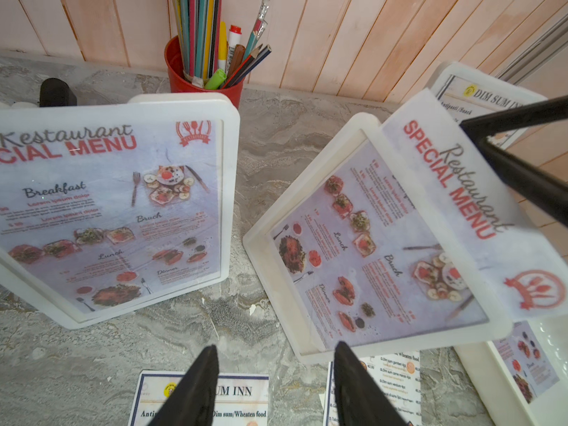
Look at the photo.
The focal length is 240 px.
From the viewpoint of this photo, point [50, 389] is 21 cm away.
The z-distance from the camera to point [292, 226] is 24 cm.
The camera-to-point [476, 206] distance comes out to 14 cm.
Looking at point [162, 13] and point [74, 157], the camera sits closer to point [74, 157].
